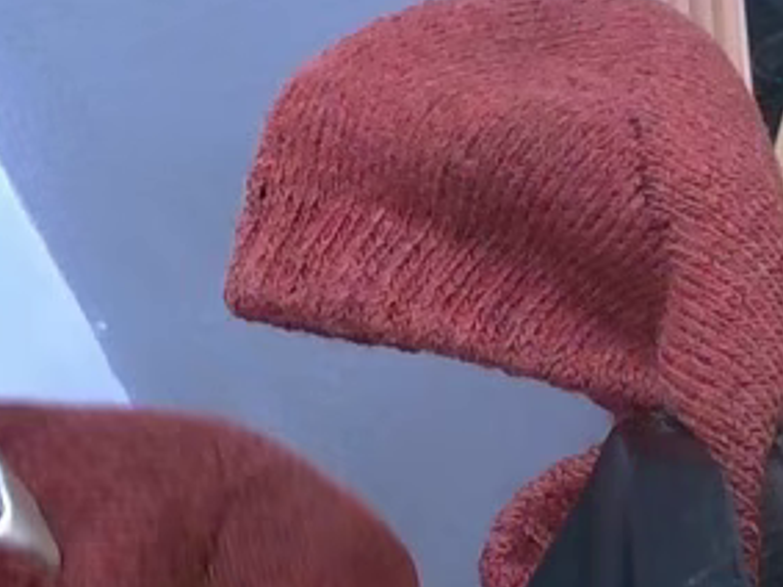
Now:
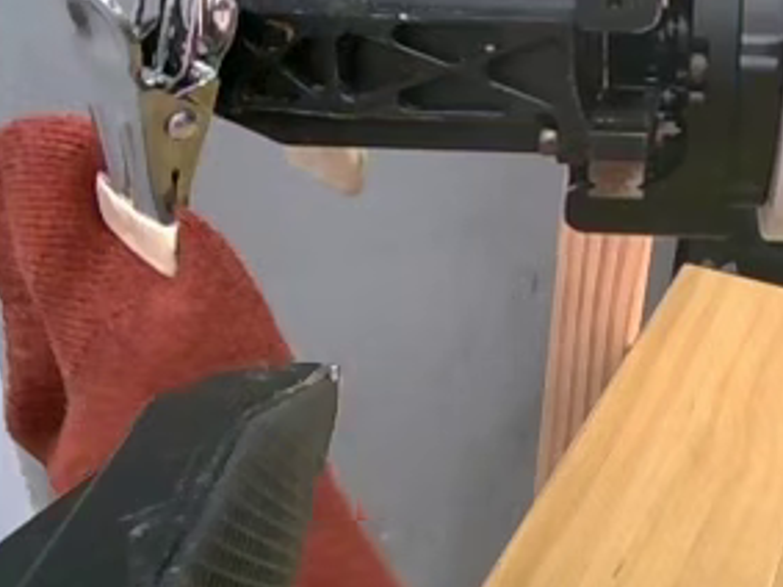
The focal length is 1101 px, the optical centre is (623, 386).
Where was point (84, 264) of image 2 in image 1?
moved
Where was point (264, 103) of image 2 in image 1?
moved
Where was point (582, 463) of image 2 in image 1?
hidden
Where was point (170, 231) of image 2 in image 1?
moved
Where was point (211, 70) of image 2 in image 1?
moved
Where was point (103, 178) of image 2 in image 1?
moved
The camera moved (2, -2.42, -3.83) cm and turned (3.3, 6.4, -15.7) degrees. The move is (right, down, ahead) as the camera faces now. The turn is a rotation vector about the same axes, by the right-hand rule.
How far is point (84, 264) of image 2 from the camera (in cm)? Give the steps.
Match in image 1: it moved, so can't triangulate
Estimated depth ~ 17.0 cm
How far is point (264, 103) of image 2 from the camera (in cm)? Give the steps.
Match in image 1: it moved, so can't triangulate
Estimated depth ~ 17.4 cm
